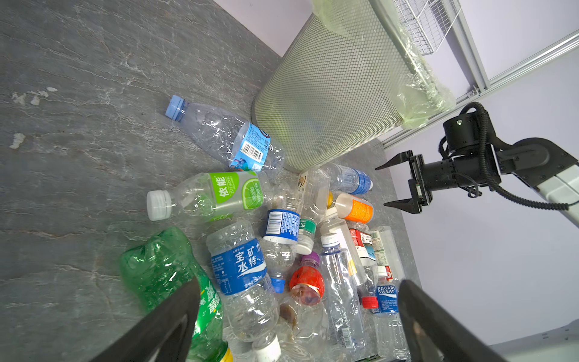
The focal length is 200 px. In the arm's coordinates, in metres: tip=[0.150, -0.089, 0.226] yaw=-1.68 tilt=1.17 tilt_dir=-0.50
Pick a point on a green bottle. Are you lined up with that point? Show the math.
Green bottle: pixel (159, 265)
Where the gripper would land, going straight down: (163, 306)
Gap right in the picture ≈ -0.025 m
Gap up in the picture ≈ 0.030 m
Picture right, in the arm's axes = (cos(yaw), sin(yaw)) = (cos(-1.68), sin(-1.68)) = (-0.109, -0.994)
Picture up, in the arm's axes = (-sin(yaw), cos(yaw)) = (0.994, -0.109)
Move = gap right × picture right + gap up × picture up = -0.025 × (-0.109, -0.994) + 0.030 × (0.994, -0.109) = (0.033, 0.022) m
Target = tip + move = (0.150, -0.089) + (0.033, 0.022) = (0.183, -0.067) m
Length of the move = √(0.033² + 0.022²) = 0.040 m
Lined up (within 0.02 m)? 0.040 ≥ 0.02, so no
